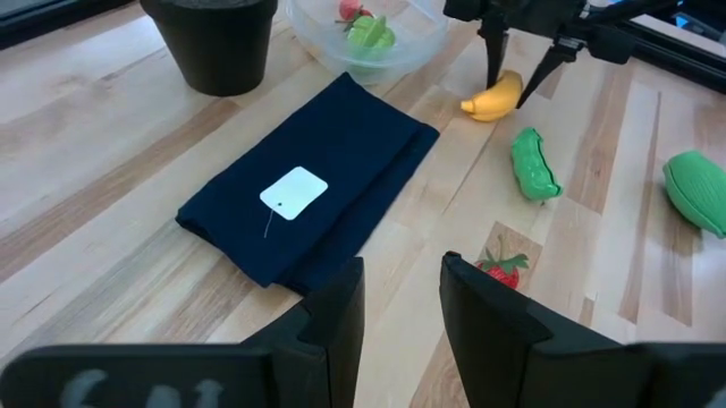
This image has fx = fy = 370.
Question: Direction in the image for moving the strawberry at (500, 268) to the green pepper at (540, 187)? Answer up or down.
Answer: up

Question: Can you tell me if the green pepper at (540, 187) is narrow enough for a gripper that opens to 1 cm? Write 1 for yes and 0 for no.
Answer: 0

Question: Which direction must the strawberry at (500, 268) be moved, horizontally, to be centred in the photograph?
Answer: left

